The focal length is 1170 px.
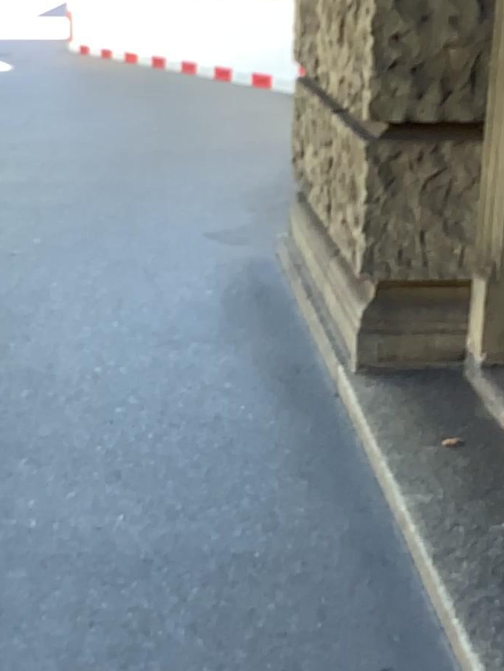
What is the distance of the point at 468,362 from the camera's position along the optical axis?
12.0 feet

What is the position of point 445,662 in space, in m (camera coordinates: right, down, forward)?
(0.39, 0.66, 2.42)

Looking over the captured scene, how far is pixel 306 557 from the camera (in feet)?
9.30

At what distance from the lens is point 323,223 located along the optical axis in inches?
182

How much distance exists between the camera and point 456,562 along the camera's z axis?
8.74ft

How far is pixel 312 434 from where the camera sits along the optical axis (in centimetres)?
353

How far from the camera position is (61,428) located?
358cm

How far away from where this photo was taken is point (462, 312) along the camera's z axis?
12.4 ft

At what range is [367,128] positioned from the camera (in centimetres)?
356

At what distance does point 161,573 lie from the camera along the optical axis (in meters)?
2.77
